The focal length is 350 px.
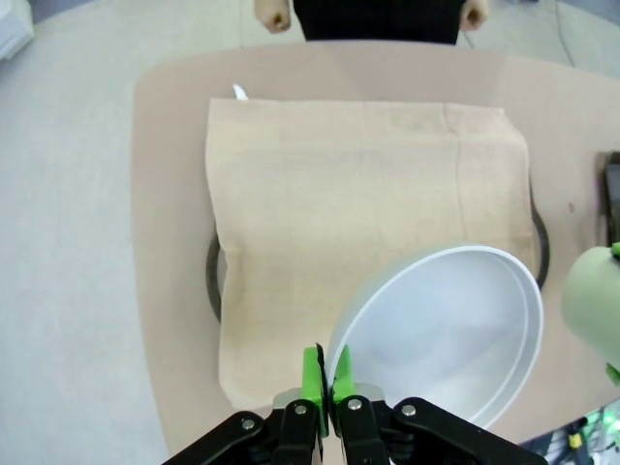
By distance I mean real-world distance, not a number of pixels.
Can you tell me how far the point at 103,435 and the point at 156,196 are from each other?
1218 millimetres

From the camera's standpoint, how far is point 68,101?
1.142m

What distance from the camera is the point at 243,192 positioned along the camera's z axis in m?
0.402

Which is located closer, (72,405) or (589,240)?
(589,240)

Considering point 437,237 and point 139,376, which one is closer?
point 437,237

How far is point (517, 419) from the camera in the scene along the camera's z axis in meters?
0.461

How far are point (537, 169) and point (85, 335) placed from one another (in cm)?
140.4

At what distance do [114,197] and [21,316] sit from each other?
0.640 m

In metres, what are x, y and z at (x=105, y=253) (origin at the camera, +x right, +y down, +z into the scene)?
(-0.711, 0.048, 1.118)

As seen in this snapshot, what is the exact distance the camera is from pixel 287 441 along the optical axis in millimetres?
89

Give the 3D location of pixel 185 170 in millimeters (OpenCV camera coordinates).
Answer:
(-144, -85, 404)

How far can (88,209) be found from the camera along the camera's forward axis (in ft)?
3.681

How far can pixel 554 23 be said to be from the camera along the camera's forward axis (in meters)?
1.422

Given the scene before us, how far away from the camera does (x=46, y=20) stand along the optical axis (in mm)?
1146

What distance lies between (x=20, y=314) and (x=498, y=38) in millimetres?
2470

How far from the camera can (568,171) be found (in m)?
0.476

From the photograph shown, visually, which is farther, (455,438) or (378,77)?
(378,77)

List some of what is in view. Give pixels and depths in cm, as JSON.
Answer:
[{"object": "white bowl", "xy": [446, 328], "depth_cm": 16.8}]
